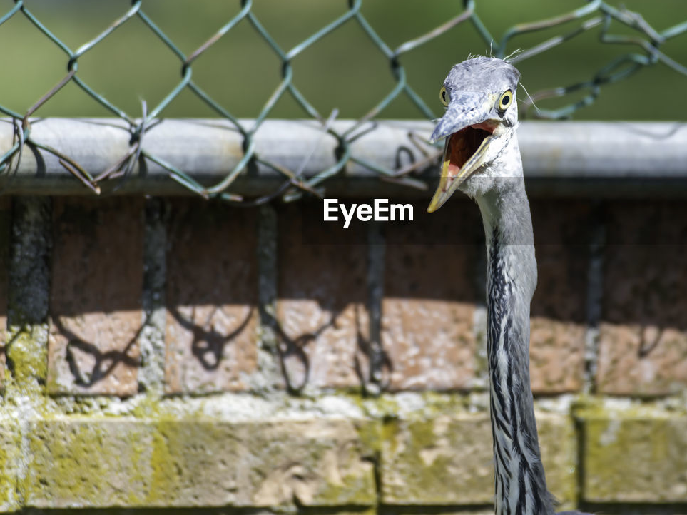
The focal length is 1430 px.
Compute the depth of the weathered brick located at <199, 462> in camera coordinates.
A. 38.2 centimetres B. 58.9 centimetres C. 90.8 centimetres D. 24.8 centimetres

C. 90.8 centimetres

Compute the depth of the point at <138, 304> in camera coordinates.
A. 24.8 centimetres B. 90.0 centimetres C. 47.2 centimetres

B. 90.0 centimetres

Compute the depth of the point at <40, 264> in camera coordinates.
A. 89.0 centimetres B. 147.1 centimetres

A. 89.0 centimetres

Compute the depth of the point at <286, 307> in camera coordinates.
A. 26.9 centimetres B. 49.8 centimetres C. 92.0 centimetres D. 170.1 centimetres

C. 92.0 centimetres

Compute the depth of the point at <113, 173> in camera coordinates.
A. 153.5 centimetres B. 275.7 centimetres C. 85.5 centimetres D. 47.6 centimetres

C. 85.5 centimetres

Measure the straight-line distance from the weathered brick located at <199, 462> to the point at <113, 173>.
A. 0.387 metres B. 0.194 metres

B. 0.194 metres

